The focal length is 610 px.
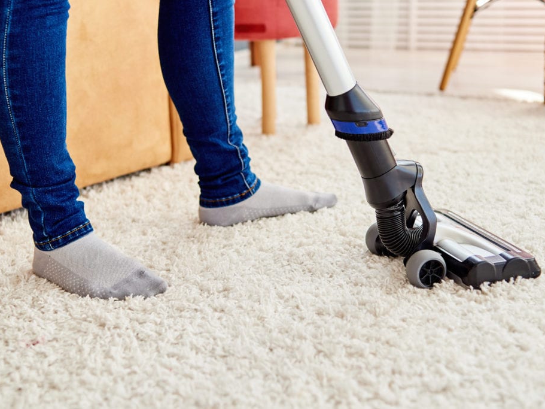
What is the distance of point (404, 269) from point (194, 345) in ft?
1.02

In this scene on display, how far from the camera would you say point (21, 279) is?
0.83 metres

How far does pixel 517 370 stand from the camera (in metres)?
0.57

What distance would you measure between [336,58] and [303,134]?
918mm

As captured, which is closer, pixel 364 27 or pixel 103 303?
pixel 103 303

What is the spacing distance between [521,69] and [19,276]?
7.92 feet

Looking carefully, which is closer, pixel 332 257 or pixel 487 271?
pixel 487 271

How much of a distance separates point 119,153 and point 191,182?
6.2 inches

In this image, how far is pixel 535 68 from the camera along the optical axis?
267 centimetres

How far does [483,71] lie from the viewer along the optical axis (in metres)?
2.60

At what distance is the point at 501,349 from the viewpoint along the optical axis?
2.00ft

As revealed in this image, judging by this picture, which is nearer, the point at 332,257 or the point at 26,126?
the point at 26,126

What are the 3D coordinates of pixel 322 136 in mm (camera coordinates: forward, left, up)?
(1588, -129, 176)

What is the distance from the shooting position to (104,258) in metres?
0.79

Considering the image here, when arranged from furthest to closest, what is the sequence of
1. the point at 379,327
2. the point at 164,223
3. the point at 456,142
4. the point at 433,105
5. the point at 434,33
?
the point at 434,33, the point at 433,105, the point at 456,142, the point at 164,223, the point at 379,327

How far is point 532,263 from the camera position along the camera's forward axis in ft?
2.46

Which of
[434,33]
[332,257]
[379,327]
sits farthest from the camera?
[434,33]

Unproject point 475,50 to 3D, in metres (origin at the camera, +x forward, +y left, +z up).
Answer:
(3.34, -1.12, 0.84)

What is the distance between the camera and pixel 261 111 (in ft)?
5.94

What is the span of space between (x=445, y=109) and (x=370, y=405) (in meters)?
1.44

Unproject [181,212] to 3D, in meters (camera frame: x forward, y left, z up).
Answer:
(1.10, 0.16, -0.01)

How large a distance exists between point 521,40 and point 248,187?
2721 millimetres

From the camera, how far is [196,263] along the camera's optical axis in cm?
86
